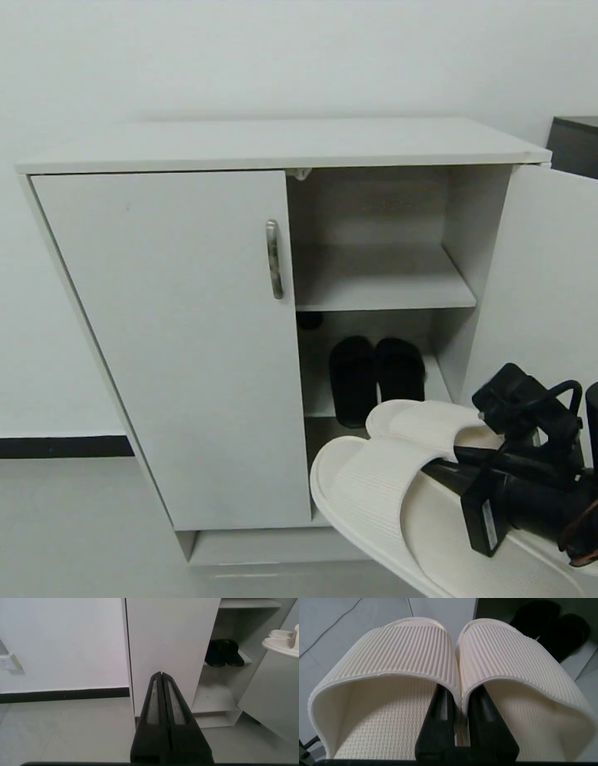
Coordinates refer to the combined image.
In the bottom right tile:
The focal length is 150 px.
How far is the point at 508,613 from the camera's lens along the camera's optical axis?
46.5cm

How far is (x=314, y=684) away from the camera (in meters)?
0.807

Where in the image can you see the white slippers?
(411, 658)

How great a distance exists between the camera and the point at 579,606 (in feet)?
1.200

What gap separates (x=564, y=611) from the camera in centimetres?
38.6

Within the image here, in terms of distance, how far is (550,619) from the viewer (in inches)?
15.79

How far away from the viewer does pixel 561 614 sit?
392 mm

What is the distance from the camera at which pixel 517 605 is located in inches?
17.36

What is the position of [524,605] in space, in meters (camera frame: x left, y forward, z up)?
(-0.219, 0.427, 0.215)

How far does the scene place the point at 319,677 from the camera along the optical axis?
32.41 inches

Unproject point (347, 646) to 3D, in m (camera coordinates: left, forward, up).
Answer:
(0.600, 0.910, 0.210)
